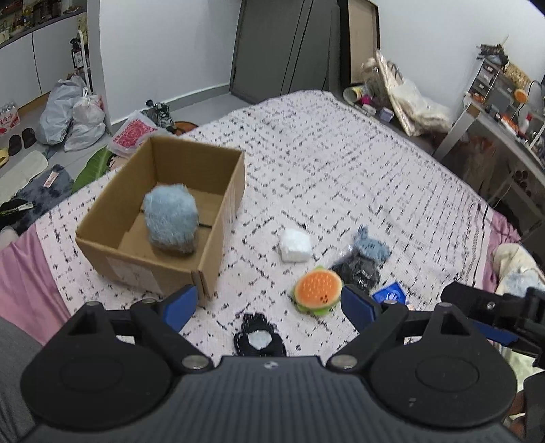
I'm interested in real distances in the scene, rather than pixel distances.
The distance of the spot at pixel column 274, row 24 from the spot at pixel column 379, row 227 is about 140.2 cm.
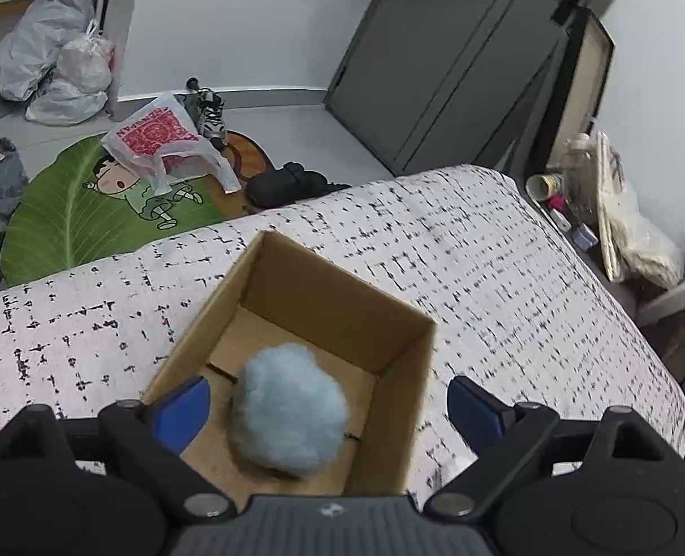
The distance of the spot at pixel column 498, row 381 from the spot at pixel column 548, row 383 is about 8.5 cm.
